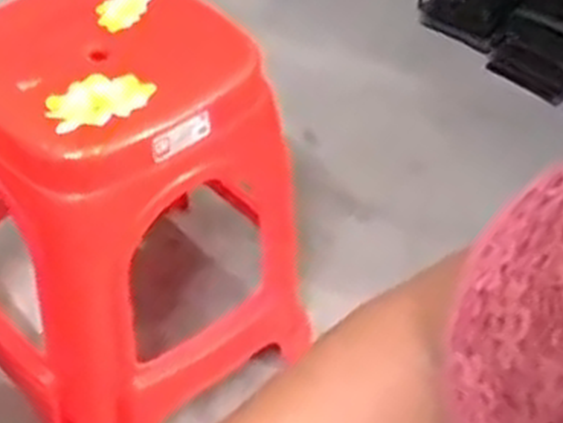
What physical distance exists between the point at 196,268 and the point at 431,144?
0.433m

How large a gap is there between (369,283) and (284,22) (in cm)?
77.1

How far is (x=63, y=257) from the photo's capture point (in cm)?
104.9

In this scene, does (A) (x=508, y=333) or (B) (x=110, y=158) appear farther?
(B) (x=110, y=158)

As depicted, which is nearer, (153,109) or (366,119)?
(153,109)

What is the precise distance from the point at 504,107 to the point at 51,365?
1.073 meters

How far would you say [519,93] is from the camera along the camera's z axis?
1.888 metres

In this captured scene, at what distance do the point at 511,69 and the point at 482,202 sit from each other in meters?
0.388

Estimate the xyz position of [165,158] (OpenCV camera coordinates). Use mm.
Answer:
(-118, -54, 1015)

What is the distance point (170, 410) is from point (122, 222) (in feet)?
1.004

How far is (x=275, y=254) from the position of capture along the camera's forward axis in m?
1.265

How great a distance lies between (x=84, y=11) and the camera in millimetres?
1124

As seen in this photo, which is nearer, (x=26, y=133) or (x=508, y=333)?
(x=508, y=333)

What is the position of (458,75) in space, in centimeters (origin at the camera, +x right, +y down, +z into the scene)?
(32.7, -25.5, 194.5)

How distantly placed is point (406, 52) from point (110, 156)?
1.117 meters

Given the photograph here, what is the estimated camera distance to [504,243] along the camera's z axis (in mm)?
340

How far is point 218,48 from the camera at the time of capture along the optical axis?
104.3 centimetres

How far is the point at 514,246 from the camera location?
0.330 meters

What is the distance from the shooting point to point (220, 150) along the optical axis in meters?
1.062

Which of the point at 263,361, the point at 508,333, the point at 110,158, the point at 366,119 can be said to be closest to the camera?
the point at 508,333

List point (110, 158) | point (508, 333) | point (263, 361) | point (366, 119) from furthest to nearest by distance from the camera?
point (366, 119) > point (263, 361) > point (110, 158) > point (508, 333)

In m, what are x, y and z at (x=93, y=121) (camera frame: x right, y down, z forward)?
(-0.188, -0.091, 0.991)

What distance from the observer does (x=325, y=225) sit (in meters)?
1.551
